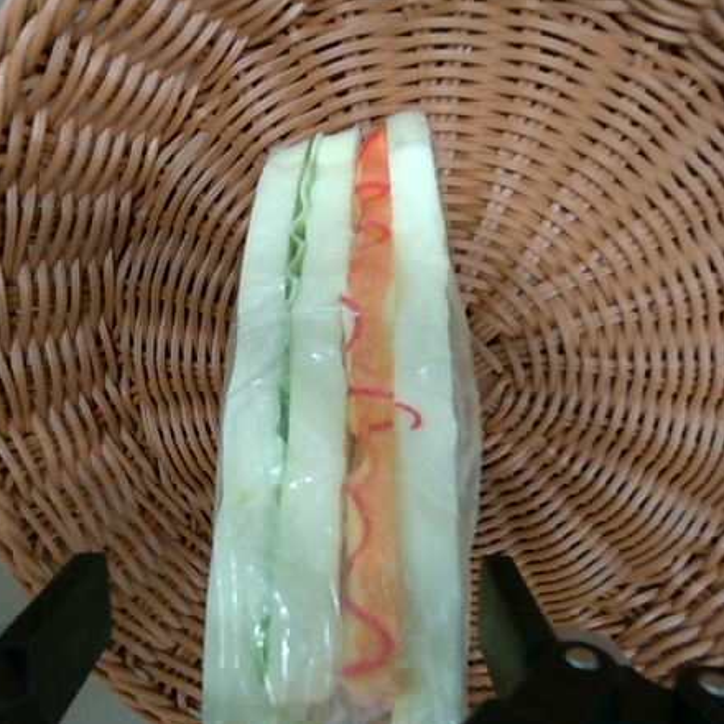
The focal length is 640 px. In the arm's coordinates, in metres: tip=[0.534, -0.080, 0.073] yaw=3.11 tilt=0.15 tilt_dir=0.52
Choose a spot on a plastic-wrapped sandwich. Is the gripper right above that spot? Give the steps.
Plastic-wrapped sandwich: pixel (351, 459)
Where the gripper would land: (299, 564)
Error right in the image ≈ 0.017 m
Error up in the image ≈ 0.042 m
Image right, in the arm's axes = (cos(yaw), sin(yaw)) = (cos(3.11), sin(3.11)) = (-1.000, 0.032)
Image up, in the arm's axes = (-sin(yaw), cos(yaw)) = (-0.032, -1.000)
Move = error right · image right + error up · image up = 0.017 · (-1.000, 0.032) + 0.042 · (-0.032, -1.000) = (-0.018, -0.041) m
Target = tip + move = (0.534, -0.080) + (-0.018, -0.041) = (0.516, -0.121) m
Length of the move = √((-0.018)² + (-0.041)²) = 0.045 m
Lined up (within 0.02 m)? 0.045 ≥ 0.02, so no
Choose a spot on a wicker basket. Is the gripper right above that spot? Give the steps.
Wicker basket: pixel (650, 122)
Where the gripper would land: (299, 564)
Error right in the image ≈ 0.093 m
Error up in the image ≈ 0.112 m
Image right, in the arm's axes = (cos(yaw), sin(yaw)) = (cos(3.11), sin(3.11)) = (-1.000, 0.032)
Image up, in the arm's axes = (-sin(yaw), cos(yaw)) = (-0.032, -1.000)
Move = error right · image right + error up · image up = 0.093 · (-1.000, 0.032) + 0.112 · (-0.032, -1.000) = (-0.097, -0.109) m
Target = tip + move = (0.534, -0.080) + (-0.097, -0.109) = (0.437, -0.189) m
Length of the move = √((-0.097)² + (-0.109)²) = 0.146 m
Lined up (within 0.02 m)? 0.146 ≥ 0.02, so no
